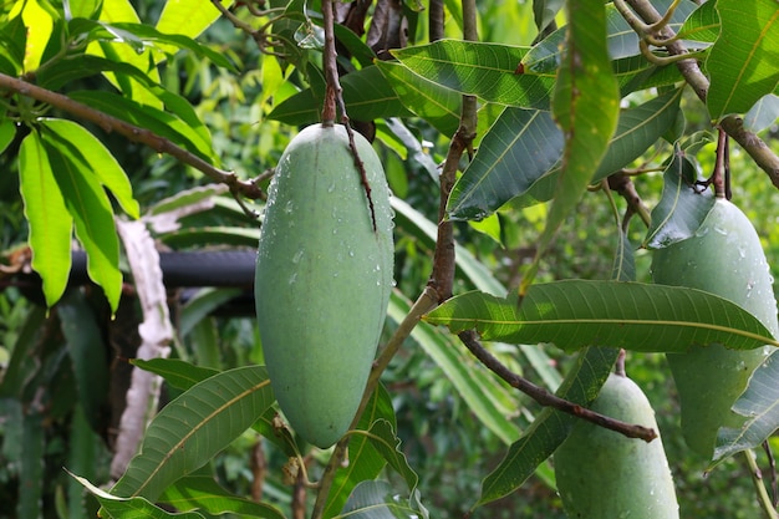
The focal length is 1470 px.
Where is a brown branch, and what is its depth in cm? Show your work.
Location: (550, 397)
Endpoints: (458, 335), (650, 439)
Apparent size = √((650 − 458)² + (439 − 335)²) = 218 px
Real size ≈ 12.3 cm
Depth = focal length × real size ÷ apparent size = 1470 × 12.3 ÷ 218 = 82.9 cm
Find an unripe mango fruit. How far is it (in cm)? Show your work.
Location: (324, 279)
Endpoints: (316, 443), (331, 127)
Apparent size = √((331 − 316)² + (443 − 127)²) = 316 px
Real size ≈ 14.8 cm
Depth = focal length × real size ÷ apparent size = 1470 × 14.8 ÷ 316 = 68.8 cm
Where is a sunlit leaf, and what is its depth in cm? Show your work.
Location: (86, 210)
Endpoints: (51, 121), (118, 305)
Apparent size = √((118 − 51)² + (305 − 121)²) = 196 px
Real size ≈ 15.0 cm
Depth = focal length × real size ÷ apparent size = 1470 × 15.0 ÷ 196 = 112.5 cm
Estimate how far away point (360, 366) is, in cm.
69.3
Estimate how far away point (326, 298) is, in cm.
68.1
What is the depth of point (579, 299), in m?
0.784
